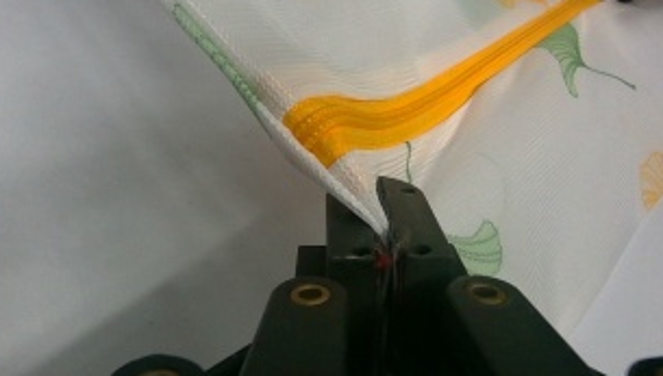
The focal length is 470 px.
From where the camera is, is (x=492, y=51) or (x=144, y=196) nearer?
(x=144, y=196)

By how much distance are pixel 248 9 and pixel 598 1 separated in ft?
0.68

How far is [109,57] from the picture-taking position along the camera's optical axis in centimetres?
13.1

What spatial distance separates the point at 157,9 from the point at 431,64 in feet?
0.31

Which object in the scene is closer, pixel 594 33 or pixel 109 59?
pixel 109 59

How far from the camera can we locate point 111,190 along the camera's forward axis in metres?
0.12

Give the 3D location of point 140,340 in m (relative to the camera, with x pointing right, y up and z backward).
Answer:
(-0.044, -0.035, -0.106)

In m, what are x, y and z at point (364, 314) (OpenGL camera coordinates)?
(0.005, -0.021, -0.078)

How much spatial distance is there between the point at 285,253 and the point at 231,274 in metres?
0.01

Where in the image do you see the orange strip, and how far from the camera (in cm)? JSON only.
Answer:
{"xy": [429, 96], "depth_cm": 16.7}

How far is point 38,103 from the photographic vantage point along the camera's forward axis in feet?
0.39

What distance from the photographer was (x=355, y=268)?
0.256ft

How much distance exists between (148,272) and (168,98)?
0.166 ft

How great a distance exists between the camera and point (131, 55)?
0.13 metres

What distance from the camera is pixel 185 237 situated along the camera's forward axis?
0.389 ft

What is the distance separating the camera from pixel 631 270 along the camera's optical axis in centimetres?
17.9

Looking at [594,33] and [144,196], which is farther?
[594,33]

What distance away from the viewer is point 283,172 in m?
0.13
